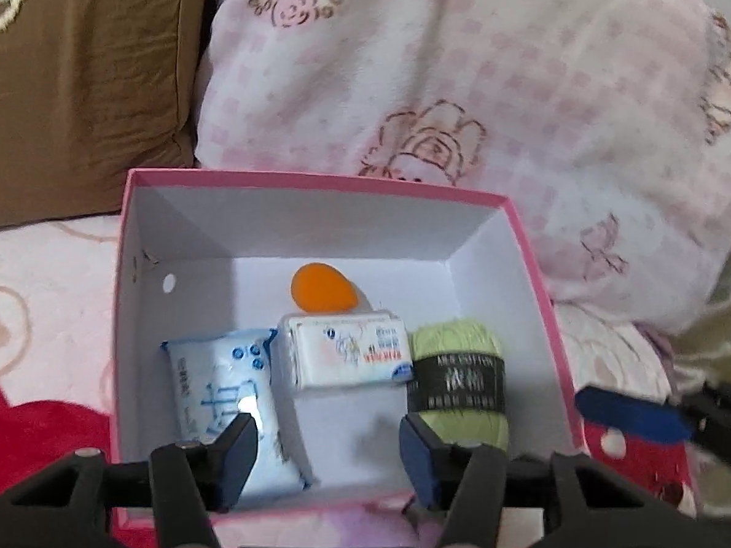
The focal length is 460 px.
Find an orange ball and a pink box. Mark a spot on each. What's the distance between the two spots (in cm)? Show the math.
Orange ball: pixel (320, 291), depth ~ 34.4 cm
Pink box: pixel (212, 252), depth ~ 35.9 cm
Offset across the image ~ 9.3 cm
Depth offset = 35.9 - 34.4 = 1.5 cm
Total distance = sqrt(offset across the image**2 + depth offset**2) = sqrt(9.3**2 + 1.5**2) = 9.4 cm
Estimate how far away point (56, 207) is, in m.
0.319
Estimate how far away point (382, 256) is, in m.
0.409
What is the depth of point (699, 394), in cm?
14.6
